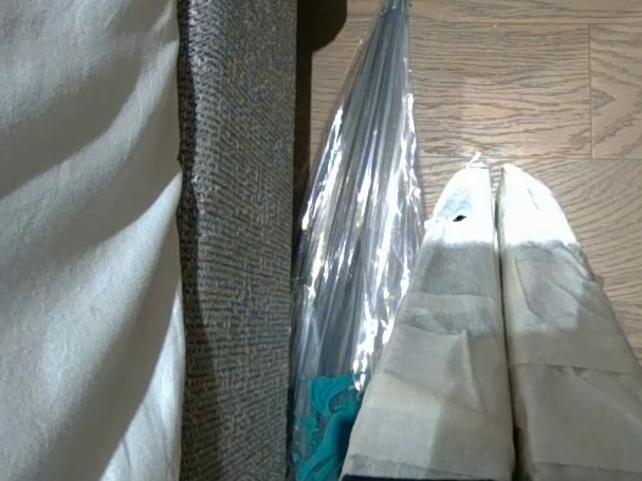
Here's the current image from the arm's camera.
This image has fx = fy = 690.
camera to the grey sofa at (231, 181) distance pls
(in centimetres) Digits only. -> 38.3
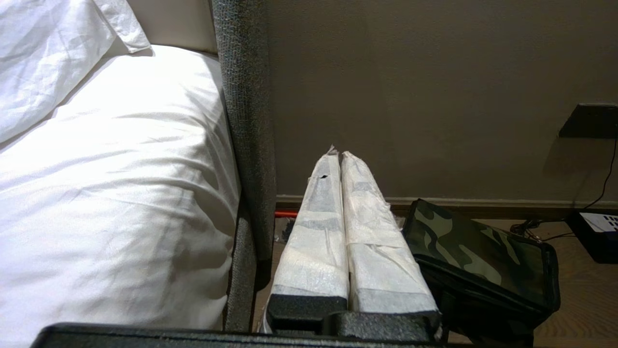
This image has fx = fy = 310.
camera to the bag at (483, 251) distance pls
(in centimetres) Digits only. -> 70.0
